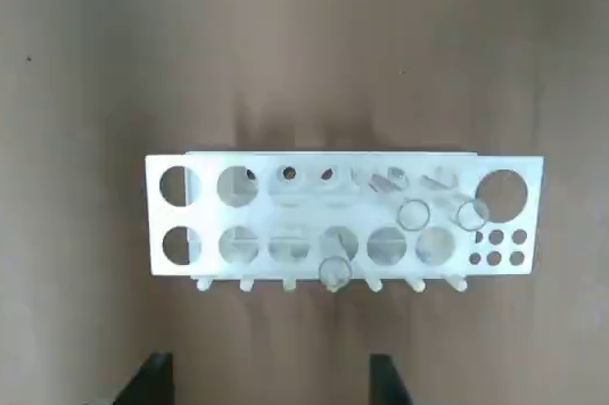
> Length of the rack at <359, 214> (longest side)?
Approx. 222mm
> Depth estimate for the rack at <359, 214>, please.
Approx. 248mm
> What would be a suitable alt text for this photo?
A white rack holding a few clear tubes on a brown surface, seen from above.
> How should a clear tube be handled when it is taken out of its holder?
Grip it gently and lift it straight up so it doesn't crack or tip.
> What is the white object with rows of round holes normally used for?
It is normally used to hold test tubes upright.
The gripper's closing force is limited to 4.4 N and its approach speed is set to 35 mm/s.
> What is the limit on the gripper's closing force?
The closing force is limited to 4.4 N.
